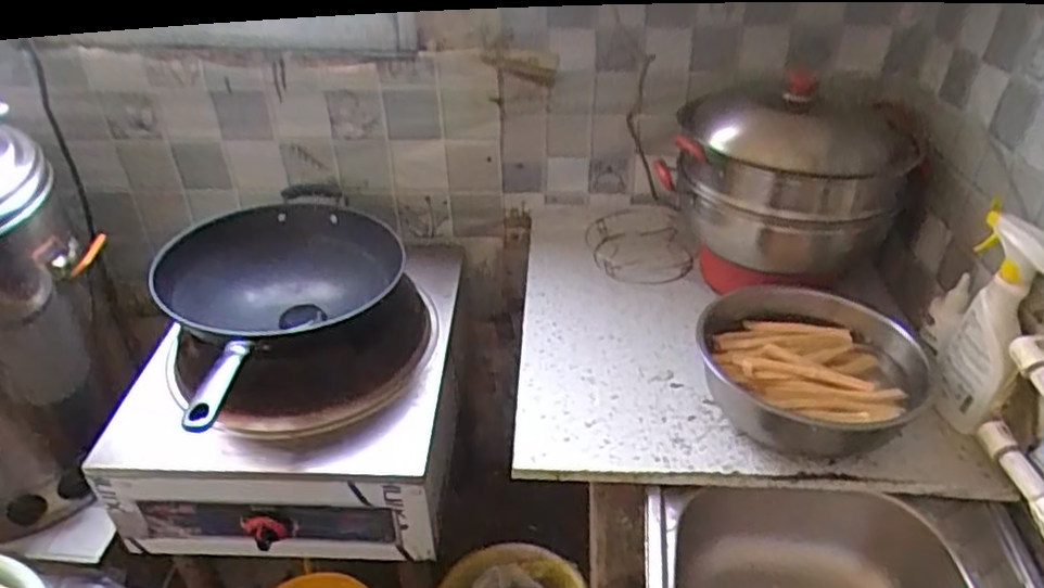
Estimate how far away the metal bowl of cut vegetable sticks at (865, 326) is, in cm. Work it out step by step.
Opposite edges: (703, 370), (936, 370)
Real size ≈ 29.9 cm
Size in pixels = 936 − 703 = 233 px
Focal length ≈ 730 px
Depth = focal length × real size ÷ size in pixels = 730 × 29.9 ÷ 233 = 93.7 cm
